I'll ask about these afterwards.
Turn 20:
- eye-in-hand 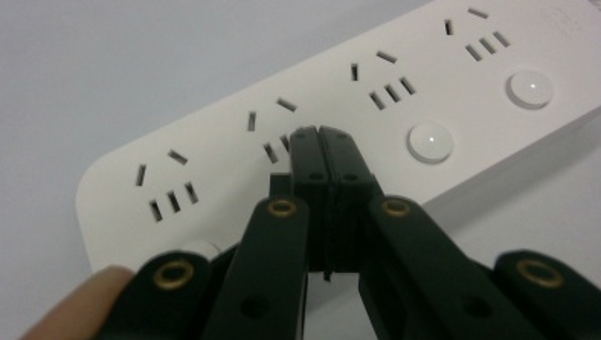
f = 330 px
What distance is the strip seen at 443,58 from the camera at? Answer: Depth: 128mm.
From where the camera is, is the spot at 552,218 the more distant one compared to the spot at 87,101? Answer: No
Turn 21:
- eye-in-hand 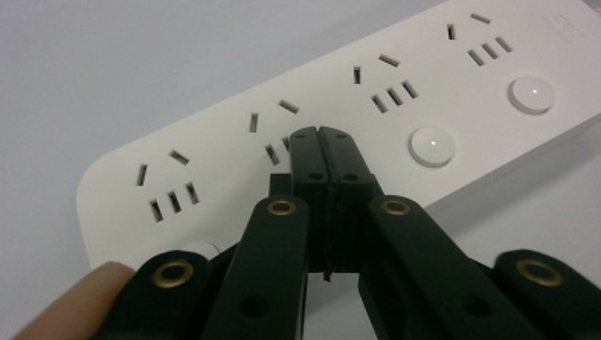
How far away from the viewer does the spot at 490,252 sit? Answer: Its depth is about 128mm.
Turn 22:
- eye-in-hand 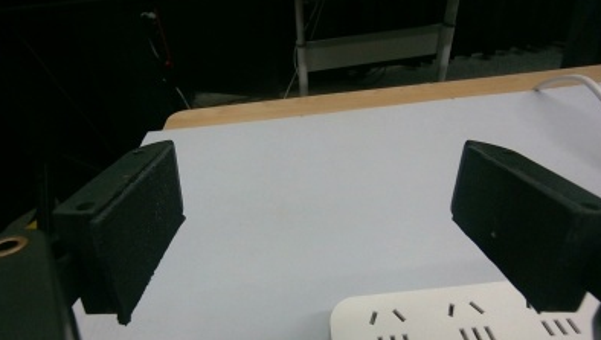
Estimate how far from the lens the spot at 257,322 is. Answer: Depth: 212mm.
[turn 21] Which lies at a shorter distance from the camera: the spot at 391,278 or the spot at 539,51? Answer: The spot at 391,278, by the look of it.
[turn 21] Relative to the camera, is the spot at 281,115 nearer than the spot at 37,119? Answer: Yes
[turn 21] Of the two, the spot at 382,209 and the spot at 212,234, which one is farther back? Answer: The more distant is the spot at 212,234.
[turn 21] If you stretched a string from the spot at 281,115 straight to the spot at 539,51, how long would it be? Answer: Roughly 102mm.
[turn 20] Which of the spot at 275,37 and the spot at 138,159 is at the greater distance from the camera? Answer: The spot at 275,37 lies farther out.
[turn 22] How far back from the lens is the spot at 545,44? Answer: Its depth is about 2640mm.
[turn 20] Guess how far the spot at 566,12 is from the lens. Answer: 132mm or so.
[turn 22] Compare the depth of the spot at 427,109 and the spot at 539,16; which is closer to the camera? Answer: the spot at 427,109
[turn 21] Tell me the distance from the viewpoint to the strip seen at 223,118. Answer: It's 119mm away.
